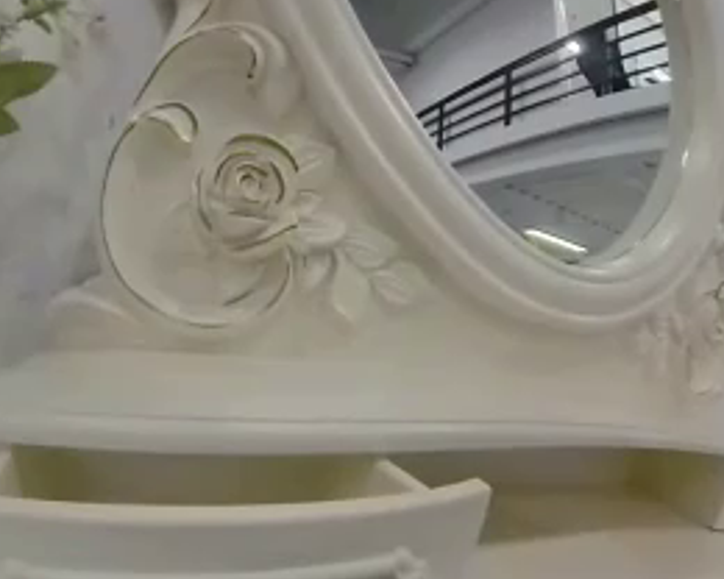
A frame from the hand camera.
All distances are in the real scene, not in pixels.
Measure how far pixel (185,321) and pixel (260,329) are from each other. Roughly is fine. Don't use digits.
forty-eight millimetres

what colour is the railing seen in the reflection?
The railing is black.

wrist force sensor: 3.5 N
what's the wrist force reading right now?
3.5 N

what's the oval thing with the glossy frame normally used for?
It's a mirror, used for looking at your own reflection.

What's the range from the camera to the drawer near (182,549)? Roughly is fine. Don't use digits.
seventy-five millimetres

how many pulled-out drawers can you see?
Just one.

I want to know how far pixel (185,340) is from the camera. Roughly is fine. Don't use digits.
two hundred forty-three millimetres

